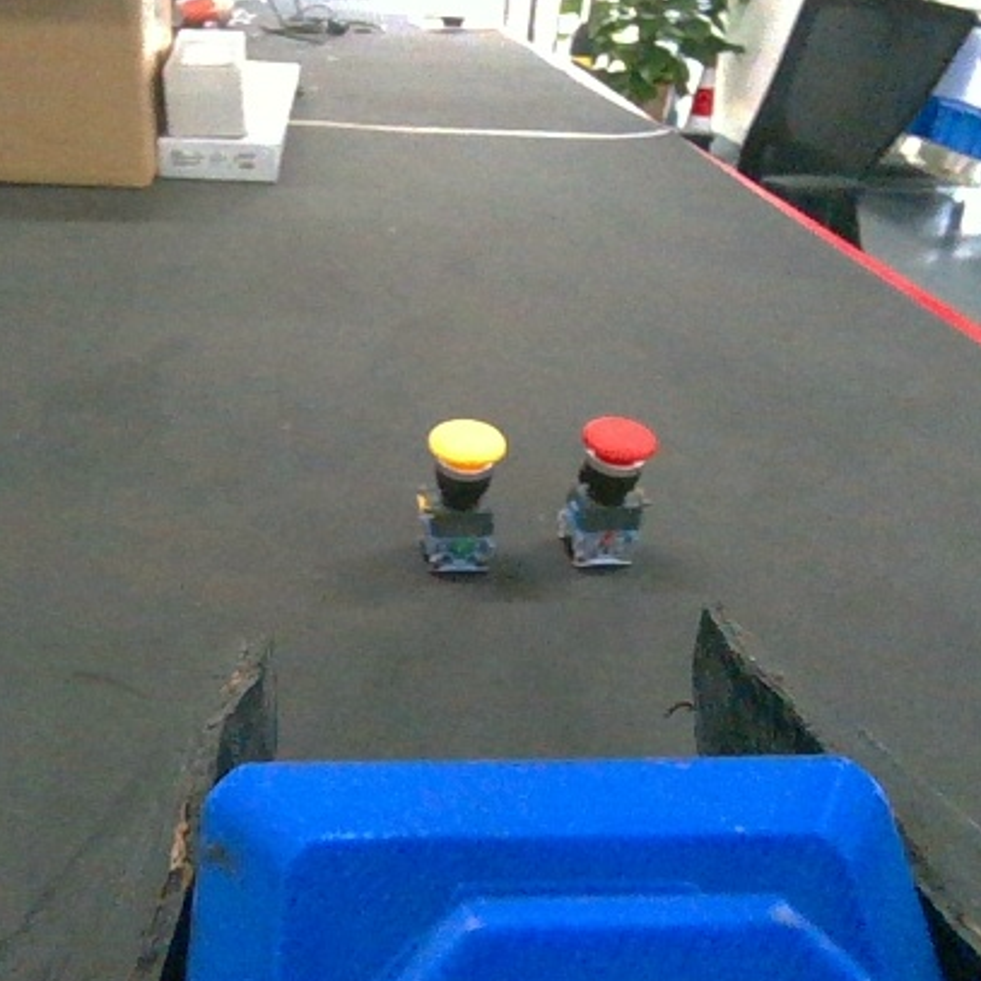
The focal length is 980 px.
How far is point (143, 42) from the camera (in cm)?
101.7
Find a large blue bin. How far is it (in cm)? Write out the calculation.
Pixel: (702, 880)
Edge pixels: (198, 882), (912, 882)
Apparent span = 912 - 198 = 714 px
Actual span ≈ 4.8 cm
Distance from the camera = focal length × actual span / apparent span = 980 × 4.8 / 714 = 6.6 cm
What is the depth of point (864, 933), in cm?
6.6
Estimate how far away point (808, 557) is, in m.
0.559
